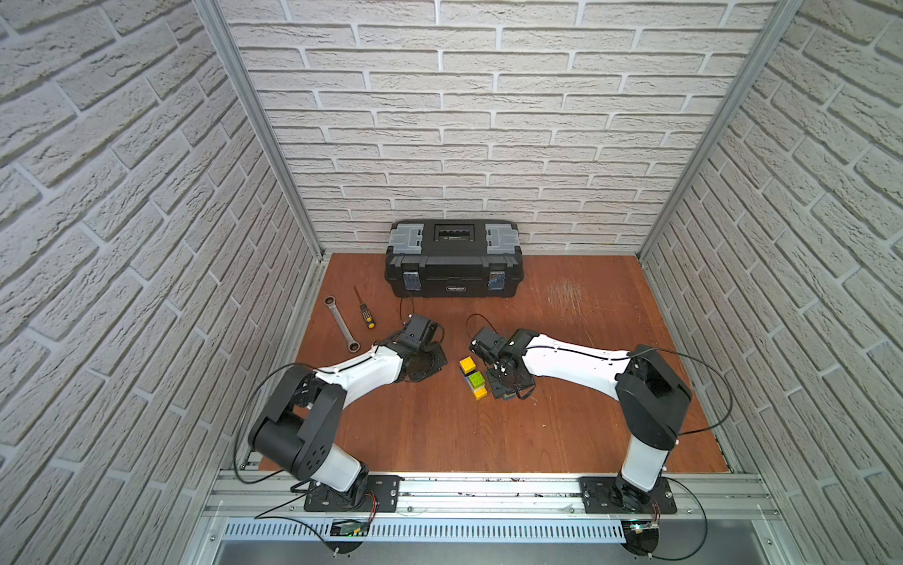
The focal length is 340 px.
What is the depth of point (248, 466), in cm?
81.2
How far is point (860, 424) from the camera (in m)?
0.58
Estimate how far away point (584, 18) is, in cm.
73.0
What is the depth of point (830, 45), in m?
0.62
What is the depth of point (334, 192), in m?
1.09
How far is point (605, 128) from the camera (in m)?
0.92
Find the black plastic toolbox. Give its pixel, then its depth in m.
(425, 258), 0.970 m
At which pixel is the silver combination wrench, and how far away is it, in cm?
(330, 302), 108.2 cm
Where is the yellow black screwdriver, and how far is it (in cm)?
(371, 323), 102.0 cm
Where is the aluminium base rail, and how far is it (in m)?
(423, 497), 0.771 m
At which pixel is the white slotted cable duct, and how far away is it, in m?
(290, 530), 0.714 m
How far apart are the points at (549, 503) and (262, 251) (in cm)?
95.3
